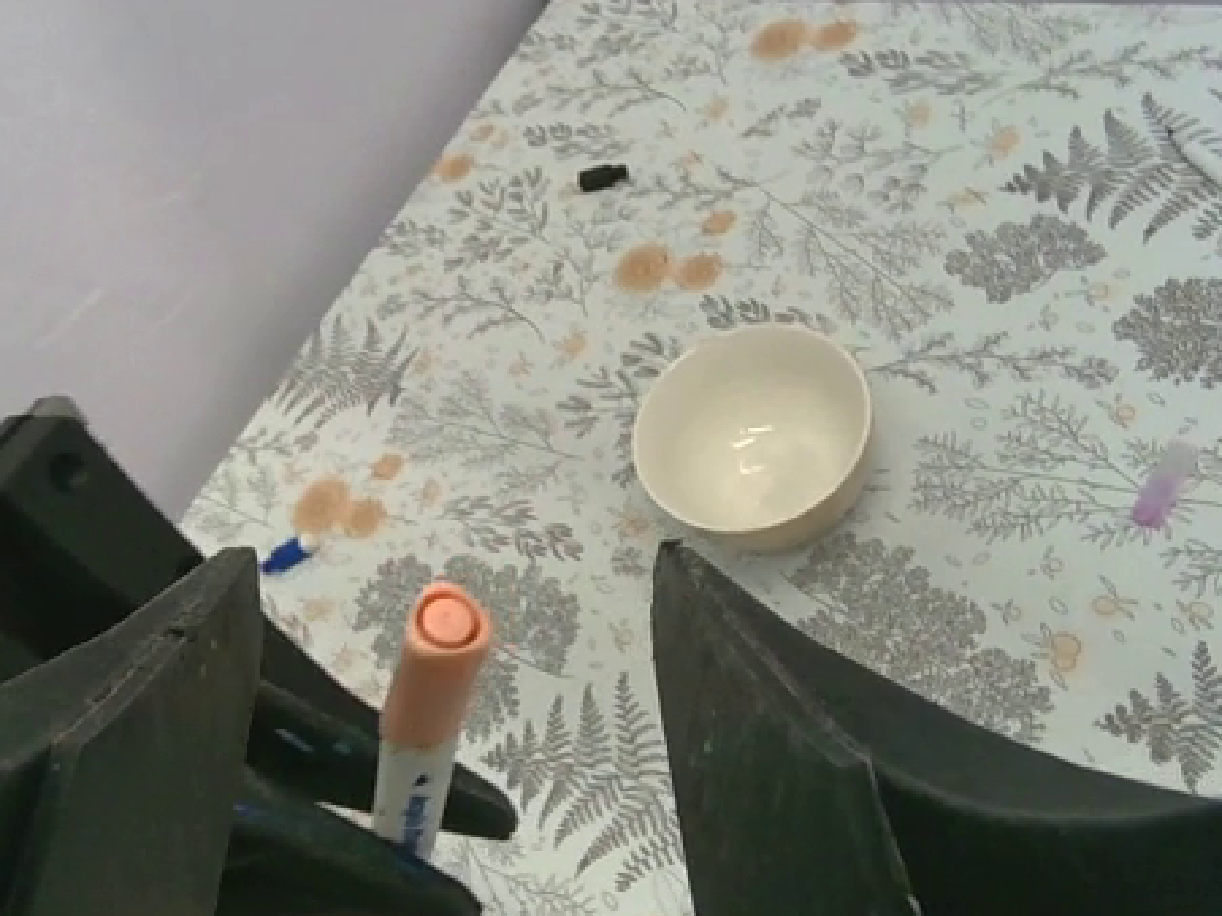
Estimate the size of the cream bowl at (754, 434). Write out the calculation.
Physical span ≈ 11.3 cm
Edges: (714, 534), (799, 326)
Apparent span = √((799 − 714)² + (534 − 326)²) = 225 px
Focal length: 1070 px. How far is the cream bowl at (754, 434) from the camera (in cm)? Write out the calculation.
Distance from the camera = focal length × physical span ÷ apparent span = 1070 × 11.3 ÷ 225 = 53.7 cm
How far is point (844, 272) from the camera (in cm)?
60.8
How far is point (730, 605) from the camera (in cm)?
11.8
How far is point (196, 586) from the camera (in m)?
0.126
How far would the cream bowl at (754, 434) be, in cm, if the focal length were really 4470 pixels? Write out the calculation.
Distance from the camera = focal length × physical span ÷ apparent span = 4470 × 11.3 ÷ 225 = 224.5 cm
